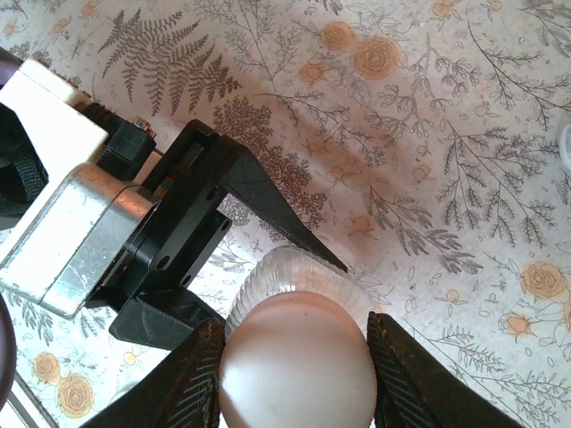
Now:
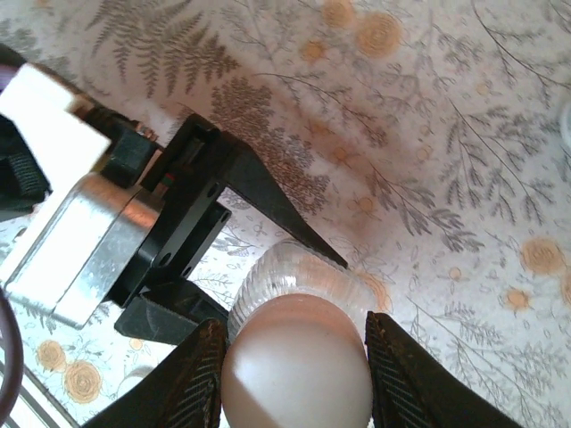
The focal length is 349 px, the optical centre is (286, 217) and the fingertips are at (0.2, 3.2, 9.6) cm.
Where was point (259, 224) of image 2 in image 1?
[256, 240]
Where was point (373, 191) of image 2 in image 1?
[370, 210]
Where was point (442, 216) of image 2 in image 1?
[440, 236]
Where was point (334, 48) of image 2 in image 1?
[332, 70]
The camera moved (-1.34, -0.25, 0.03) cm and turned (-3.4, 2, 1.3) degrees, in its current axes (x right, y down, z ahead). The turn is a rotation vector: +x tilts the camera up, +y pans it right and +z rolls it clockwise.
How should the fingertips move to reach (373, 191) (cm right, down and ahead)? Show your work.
In image 1: (370, 210)
Lens distortion: small
With the camera's turn undone = (370, 210) rotated by (3.4, -2, -1.3) degrees = (357, 188)
Parallax in x = 357 − 373 = -16 px
Pixels from centre = 357 − 286 = 71 px
Depth = (focal length × move right − pixels from centre × move ahead) / parallax = (349 × (-1.34) − 71 × 0.03) / (-16) = (-467.66 − 2.13) / (-16) = -469.79 / (-16) = 29.4 cm
Right of the camera = (x − centre x) × depth / focal length = (373 − 286) × 29.4 / 349 = 7.3 cm
Down from the camera = (y − centre y) × depth / focal length = (191 − 217) × 29.4 / 349 = -2.2 cm
From the fingertips = (right, down, depth) − fingertips = (7.3, -2.2, 29.4) − (0.2, 3.2, 9.6) = (7.1, -5.4, 19.8) cm
Between the fingers? no
